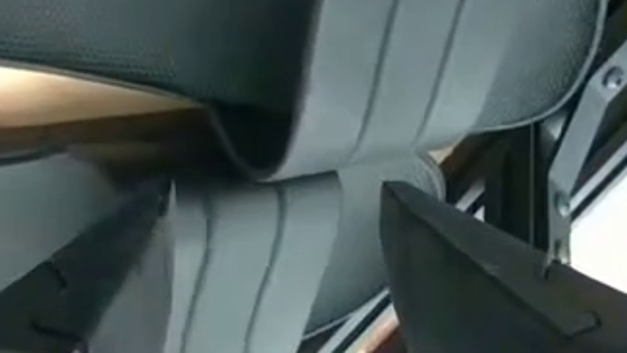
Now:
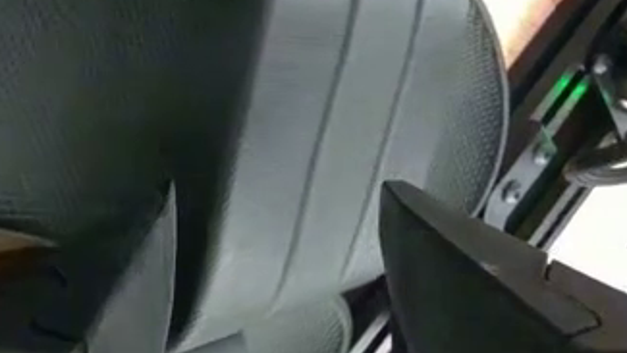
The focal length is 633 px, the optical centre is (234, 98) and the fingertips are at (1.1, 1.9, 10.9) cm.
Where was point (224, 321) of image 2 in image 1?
[310, 163]
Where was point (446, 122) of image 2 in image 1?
[526, 7]
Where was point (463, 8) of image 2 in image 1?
out of view
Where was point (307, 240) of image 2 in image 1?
[383, 102]
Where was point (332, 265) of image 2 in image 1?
[409, 124]
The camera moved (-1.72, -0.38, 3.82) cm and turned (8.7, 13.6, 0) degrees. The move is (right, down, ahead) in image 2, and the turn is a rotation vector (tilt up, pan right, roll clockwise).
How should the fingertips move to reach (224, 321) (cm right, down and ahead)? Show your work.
In image 1: (310, 163)
Lens distortion: small
With the camera's turn undone = (310, 163) rotated by (-8.7, -13.6, 0) degrees = (159, 263)
Shift in x = 159 - 224 = -65 px
Pixels from centre = 159 - 234 = -75 px
Depth = (focal length * move right - pixels from centre * move ahead) / shift = (633 * (-1.72) - (-75) * 3.82) / (-65) = (-1088.76 - (-286.5)) / (-65) = -802.26 / (-65) = 12.3 cm
Right of the camera = (x - centre x) * depth / focal length = (224 - 234) * 12.3 / 633 = -0.2 cm
Down from the camera = (y - centre y) * depth / focal length = (321 - 98) * 12.3 / 633 = 4.3 cm
From the fingertips = (right, down, depth) - fingertips = (-0.2, 4.3, 12.3) - (1.1, 1.9, 10.9) = (-1.3, 2.4, 1.4) cm
Between the fingers? no
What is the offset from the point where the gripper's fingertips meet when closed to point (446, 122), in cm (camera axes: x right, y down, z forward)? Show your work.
In image 1: (526, 7)
Lens distortion: small
With the camera's turn undone = (526, 7) rotated by (-8.7, -13.6, 0) degrees = (357, 107)
Shift in x = 357 - 446 = -89 px
Pixels from centre = 357 - 234 = 123 px
Depth = (focal length * move right - pixels from centre * move ahead) / shift = (633 * (-1.72) - 123 * 3.82) / (-89) = (-1088.76 - 469.86) / (-89) = -1558.62 / (-89) = 17.5 cm
Right of the camera = (x - centre x) * depth / focal length = (446 - 234) * 17.5 / 633 = 5.9 cm
Down from the camera = (y - centre y) * depth / focal length = (122 - 98) * 17.5 / 633 = 0.7 cm
From the fingertips = (right, down, depth) - fingertips = (5.9, 0.7, 17.5) - (1.1, 1.9, 10.9) = (4.8, -1.2, 6.6) cm
Between the fingers? no
